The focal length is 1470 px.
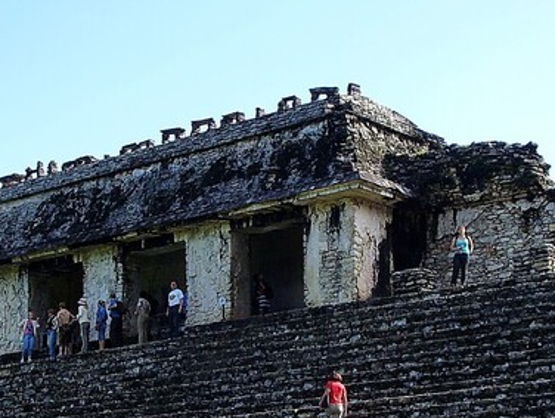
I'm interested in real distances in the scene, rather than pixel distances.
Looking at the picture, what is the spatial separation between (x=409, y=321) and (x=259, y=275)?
7.26 m

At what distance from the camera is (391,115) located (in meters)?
27.8

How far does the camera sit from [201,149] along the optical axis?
1130 inches

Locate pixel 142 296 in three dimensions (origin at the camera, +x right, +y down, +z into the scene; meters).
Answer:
(-2.59, 1.67, 28.15)

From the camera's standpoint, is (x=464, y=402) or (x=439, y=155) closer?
(x=464, y=402)

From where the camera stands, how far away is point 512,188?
25.6 meters

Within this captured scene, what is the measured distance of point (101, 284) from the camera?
93.0 feet

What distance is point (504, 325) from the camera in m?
19.5

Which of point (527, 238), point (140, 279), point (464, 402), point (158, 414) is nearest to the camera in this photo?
point (464, 402)

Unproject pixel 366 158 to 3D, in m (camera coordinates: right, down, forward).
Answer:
(1.58, -0.88, 26.18)

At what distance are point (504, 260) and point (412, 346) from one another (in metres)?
5.89

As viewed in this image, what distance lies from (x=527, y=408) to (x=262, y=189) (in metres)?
10.3

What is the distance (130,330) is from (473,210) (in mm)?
7030

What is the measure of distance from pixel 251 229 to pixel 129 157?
13.9ft

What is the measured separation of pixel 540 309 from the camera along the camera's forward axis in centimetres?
1956

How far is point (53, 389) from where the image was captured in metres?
23.5

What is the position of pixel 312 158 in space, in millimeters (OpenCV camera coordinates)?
(615, -887, 26287)

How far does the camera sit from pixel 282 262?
29.0m

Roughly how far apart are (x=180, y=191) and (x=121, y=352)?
17.0 feet

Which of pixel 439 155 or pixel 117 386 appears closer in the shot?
pixel 117 386

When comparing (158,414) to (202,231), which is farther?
(202,231)

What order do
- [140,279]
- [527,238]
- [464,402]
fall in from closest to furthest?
[464,402] → [527,238] → [140,279]

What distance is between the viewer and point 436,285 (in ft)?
82.4
